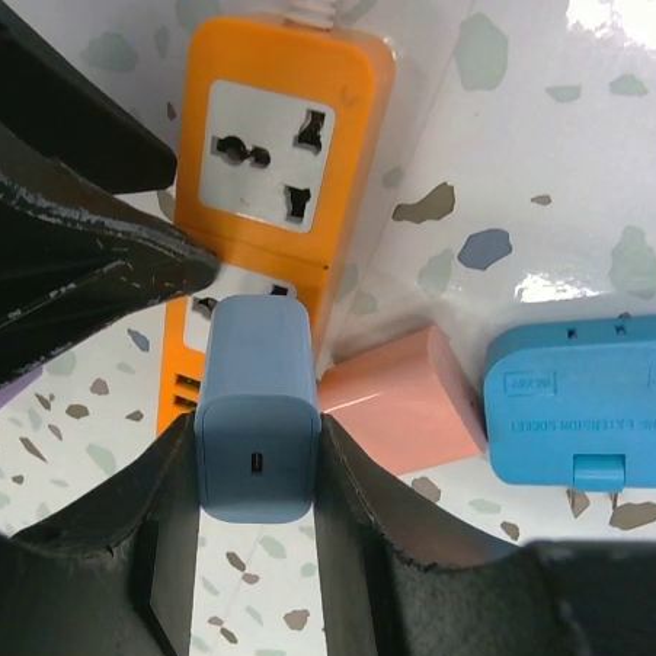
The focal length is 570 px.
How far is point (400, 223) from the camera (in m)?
0.178
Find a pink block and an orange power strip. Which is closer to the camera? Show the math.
Pink block: pixel (405, 400), depth ~ 17.9 cm
Orange power strip: pixel (285, 101), depth ~ 14.0 cm
Compare the depths: 14.0 < 17.9
Answer: orange power strip
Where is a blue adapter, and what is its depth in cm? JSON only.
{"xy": [602, 406], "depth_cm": 16.9}
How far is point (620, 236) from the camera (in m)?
0.159
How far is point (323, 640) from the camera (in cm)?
29.9
